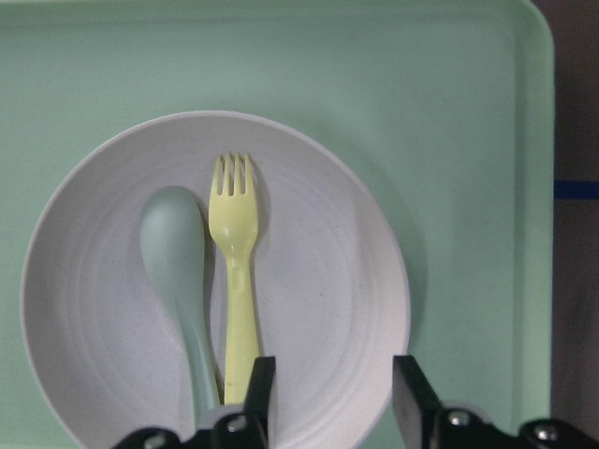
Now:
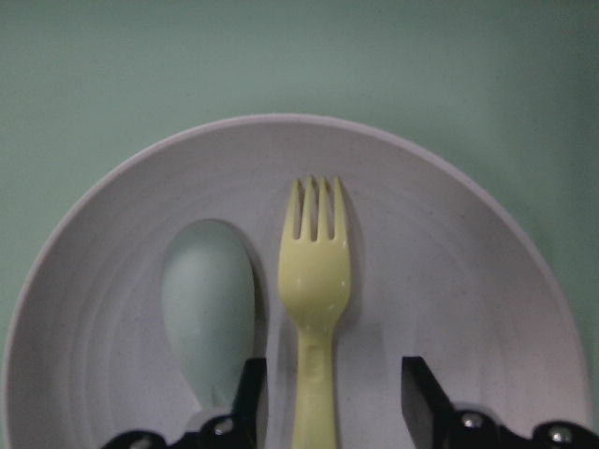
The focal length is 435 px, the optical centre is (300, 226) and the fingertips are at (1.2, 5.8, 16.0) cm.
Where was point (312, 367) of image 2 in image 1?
[237, 282]
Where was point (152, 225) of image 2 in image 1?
[120, 192]
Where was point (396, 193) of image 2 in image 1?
[285, 161]
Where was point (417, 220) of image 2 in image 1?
[302, 178]
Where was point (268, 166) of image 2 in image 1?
[199, 146]
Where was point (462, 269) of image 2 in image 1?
[334, 211]
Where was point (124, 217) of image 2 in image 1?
[100, 187]
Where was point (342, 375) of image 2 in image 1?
[259, 288]
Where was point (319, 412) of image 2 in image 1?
[244, 312]
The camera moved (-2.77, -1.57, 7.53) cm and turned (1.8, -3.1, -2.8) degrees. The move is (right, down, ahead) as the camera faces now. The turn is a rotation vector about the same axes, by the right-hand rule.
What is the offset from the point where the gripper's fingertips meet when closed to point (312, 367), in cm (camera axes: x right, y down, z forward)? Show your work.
Match in image 1: (237, 282)
Lens distortion: small
Without the rotation = (237, 282) rotated by (-1.8, 3.1, 2.8) degrees = (258, 293)
Disparity in y = 293 − 367 = -74 px
Pixels from centre = 293 − 226 = 67 px
Depth = (focal length × move down − pixels from centre × move ahead) ÷ disparity = (435 × (-1.57) − 67 × 7.53) ÷ (-74) = (-682.95 − 504.51) ÷ (-74) = -1187.46 ÷ (-74) = 16.0 cm
Right of the camera = (x − centre x) × depth ÷ focal length = (312 − 300) × 16.0 ÷ 435 = 0.4 cm
Down from the camera = (y − centre y) × depth ÷ focal length = (367 − 226) × 16.0 ÷ 435 = 5.2 cm
From the fingertips = (right, down, depth) − fingertips = (0.4, 5.2, 16.0) − (1.2, 5.8, 16.0) = (-0.8, -0.6, 0.0) cm
Between the fingers? yes
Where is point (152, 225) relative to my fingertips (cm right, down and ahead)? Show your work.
Match in image 1: (120, 192)
Lens distortion: small
Without the rotation = (120, 192) rotated by (-1.8, 3.1, 2.8) degrees = (149, 198)
Disparity in y = 198 − 225 = -27 px
Pixels from centre = 198 − 226 = -28 px
Depth = (focal length × move down − pixels from centre × move ahead) ÷ disparity = (435 × (-1.57) − (-28) × 7.53) ÷ (-27) = (-682.95 − (-210.84)) ÷ (-27) = -472.11 ÷ (-27) = 17.5 cm
Right of the camera = (x − centre x) × depth ÷ focal length = (152 − 300) × 17.5 ÷ 435 = -6.0 cm
Down from the camera = (y − centre y) × depth ÷ focal length = (225 − 226) × 17.5 ÷ 435 = 0.0 cm
From the fingertips = (right, down, depth) − fingertips = (-6.0, 0.0, 17.5) − (1.2, 5.8, 16.0) = (-7.2, -5.8, 1.5) cm
Between the fingers? no
